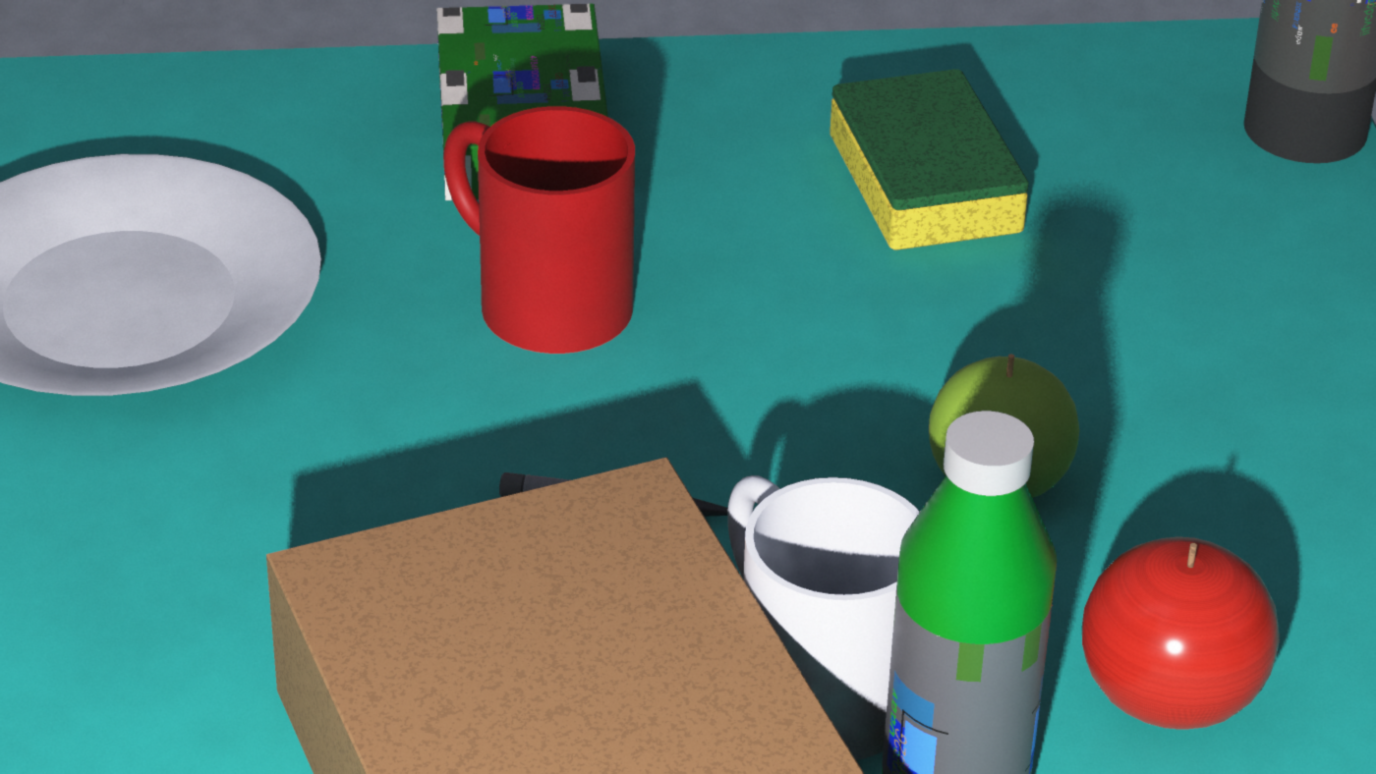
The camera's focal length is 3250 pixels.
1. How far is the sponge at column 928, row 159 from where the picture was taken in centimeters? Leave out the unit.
151
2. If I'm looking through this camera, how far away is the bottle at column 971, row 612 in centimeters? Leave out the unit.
113
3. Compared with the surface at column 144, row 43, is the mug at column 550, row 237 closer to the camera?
Yes.
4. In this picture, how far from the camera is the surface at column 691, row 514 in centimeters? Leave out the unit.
124
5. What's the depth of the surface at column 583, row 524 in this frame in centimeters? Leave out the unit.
123
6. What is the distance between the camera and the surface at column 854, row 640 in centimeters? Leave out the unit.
120
